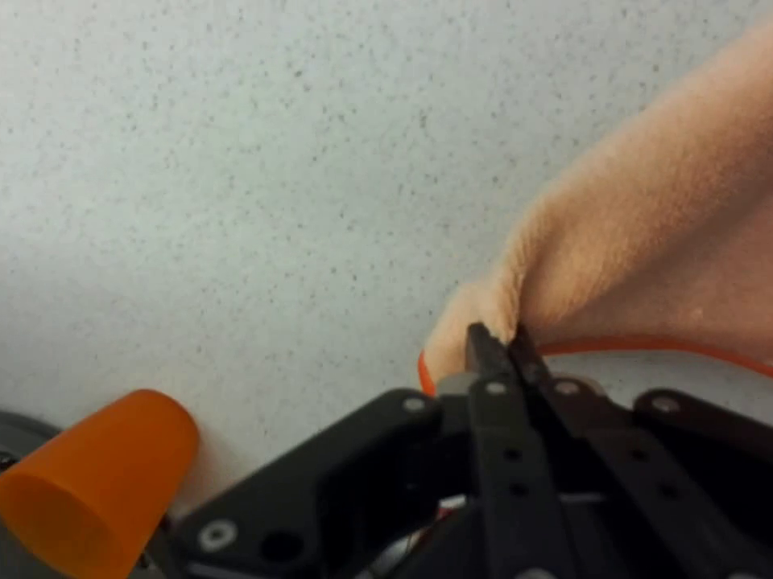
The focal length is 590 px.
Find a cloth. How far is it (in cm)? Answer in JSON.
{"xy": [704, 238], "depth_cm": 18.8}
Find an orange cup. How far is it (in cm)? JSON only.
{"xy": [85, 493], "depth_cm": 26.6}
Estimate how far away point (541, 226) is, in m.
0.19
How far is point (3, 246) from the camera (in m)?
0.31
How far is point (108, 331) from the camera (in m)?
0.32
